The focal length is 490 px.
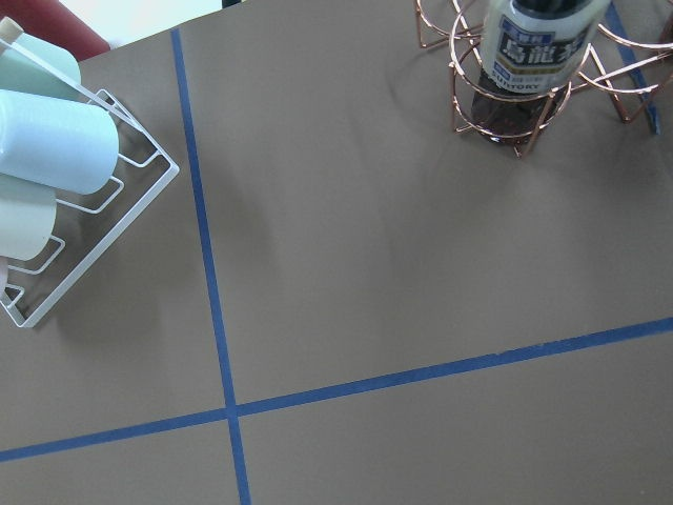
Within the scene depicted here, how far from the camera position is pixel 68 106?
1.259ft

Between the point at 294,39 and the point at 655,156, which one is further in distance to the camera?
the point at 294,39

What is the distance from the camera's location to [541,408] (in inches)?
14.95

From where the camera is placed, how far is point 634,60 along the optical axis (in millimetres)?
406

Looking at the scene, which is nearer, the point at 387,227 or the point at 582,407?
the point at 582,407

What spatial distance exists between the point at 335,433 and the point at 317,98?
306 millimetres

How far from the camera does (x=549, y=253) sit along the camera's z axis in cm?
39.7

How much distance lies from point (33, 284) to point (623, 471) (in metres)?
0.563

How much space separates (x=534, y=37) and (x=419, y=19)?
0.188m

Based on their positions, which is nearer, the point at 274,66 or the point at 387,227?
the point at 387,227

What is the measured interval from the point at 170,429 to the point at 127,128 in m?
0.306

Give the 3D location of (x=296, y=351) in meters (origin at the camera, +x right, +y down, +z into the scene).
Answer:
(-0.036, 0.085, 0.432)

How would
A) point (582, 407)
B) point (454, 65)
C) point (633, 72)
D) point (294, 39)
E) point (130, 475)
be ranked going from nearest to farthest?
point (454, 65), point (582, 407), point (633, 72), point (130, 475), point (294, 39)

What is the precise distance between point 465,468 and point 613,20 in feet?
1.292

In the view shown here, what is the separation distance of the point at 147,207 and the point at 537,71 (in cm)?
37.5

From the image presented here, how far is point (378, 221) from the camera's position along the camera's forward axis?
43.4cm

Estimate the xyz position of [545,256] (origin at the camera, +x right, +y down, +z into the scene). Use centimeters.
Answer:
(16.9, 0.1, 39.7)

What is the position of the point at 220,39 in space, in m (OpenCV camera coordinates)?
(-0.120, -0.223, 0.504)

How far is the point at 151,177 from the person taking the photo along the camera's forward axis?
0.494 meters

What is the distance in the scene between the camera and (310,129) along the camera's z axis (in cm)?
46.4

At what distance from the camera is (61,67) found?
40.4cm

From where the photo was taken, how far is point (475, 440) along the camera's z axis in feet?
1.270

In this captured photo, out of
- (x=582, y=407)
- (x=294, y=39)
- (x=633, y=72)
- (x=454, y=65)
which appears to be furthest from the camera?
(x=294, y=39)
